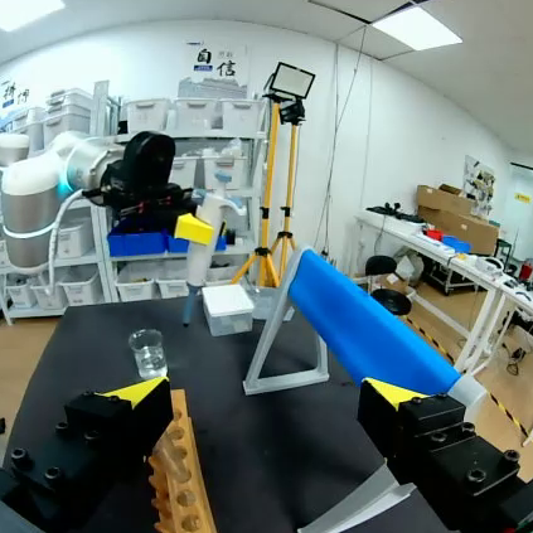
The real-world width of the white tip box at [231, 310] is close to 11.4 centimetres.
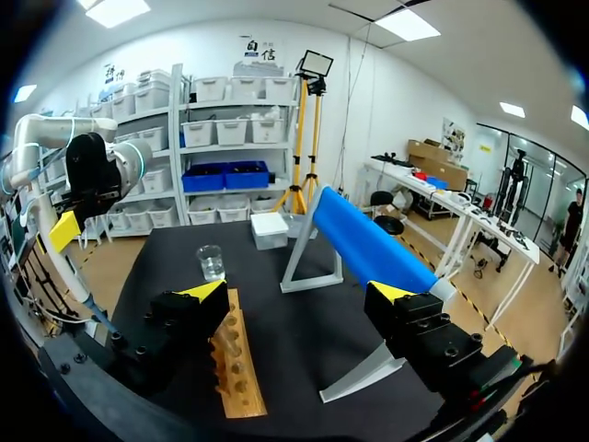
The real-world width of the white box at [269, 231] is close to 11.1 centimetres.
